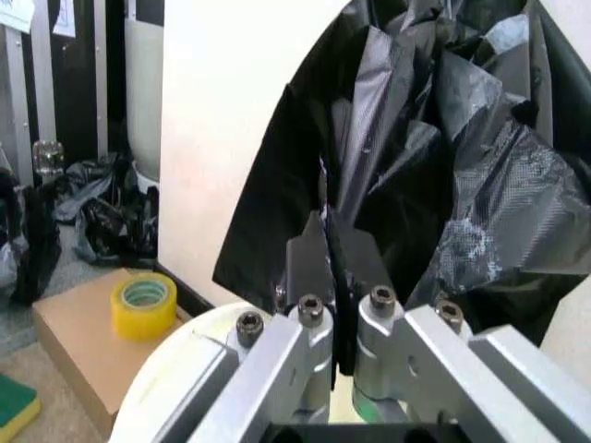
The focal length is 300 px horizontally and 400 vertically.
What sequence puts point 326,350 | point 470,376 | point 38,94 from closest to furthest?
point 470,376 < point 326,350 < point 38,94

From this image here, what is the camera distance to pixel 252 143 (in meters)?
0.564

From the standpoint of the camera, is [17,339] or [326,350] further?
[17,339]

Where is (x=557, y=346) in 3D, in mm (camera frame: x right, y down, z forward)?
(318, 111, 355)

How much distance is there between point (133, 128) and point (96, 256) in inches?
15.60

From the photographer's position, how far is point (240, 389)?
62mm

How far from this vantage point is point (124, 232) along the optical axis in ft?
2.871

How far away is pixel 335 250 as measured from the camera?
0.373 feet

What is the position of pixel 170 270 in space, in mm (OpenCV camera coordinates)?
(-307, 91, 764)

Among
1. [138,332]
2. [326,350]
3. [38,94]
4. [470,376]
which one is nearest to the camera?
[470,376]

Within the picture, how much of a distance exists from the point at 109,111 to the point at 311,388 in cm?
124.1

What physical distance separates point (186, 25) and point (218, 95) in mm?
136

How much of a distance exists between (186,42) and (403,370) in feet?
2.202

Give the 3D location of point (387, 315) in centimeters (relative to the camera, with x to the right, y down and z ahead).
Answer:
(2.7, 1.9, 8.4)

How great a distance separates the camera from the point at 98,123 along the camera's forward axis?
1008 mm

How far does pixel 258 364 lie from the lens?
0.067m

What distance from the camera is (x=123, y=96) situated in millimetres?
1120

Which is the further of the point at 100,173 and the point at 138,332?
the point at 100,173

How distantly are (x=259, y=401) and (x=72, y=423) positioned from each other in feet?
1.939

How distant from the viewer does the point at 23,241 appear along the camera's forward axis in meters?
0.602

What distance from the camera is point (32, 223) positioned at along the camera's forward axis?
0.656m

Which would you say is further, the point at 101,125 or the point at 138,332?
the point at 101,125

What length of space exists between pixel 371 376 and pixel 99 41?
3.817ft
